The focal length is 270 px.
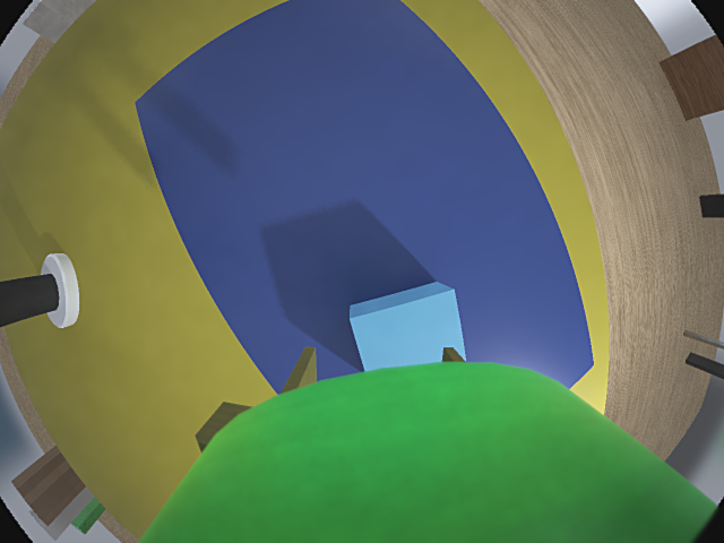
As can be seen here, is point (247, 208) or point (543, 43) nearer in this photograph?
point (247, 208)

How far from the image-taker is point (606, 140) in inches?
30.90

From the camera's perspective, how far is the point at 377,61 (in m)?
0.171

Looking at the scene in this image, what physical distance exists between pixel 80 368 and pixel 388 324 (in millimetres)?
392

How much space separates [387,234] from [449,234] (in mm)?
47

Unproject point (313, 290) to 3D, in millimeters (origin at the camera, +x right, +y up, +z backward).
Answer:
(-34, -13, -187)

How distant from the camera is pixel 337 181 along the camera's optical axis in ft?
0.591

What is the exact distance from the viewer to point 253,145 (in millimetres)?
175

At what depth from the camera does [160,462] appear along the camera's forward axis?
201 millimetres

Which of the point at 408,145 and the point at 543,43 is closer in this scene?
the point at 408,145

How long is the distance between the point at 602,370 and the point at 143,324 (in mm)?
497

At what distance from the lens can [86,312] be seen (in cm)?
18.0

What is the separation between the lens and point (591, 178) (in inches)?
31.49

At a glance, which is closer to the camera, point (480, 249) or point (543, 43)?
point (480, 249)

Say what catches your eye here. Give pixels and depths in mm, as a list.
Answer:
- block (407, 327): 156 mm

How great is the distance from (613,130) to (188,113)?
5.508ft

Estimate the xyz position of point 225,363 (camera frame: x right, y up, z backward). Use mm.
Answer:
(-113, -76, -190)

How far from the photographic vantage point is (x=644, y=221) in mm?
832
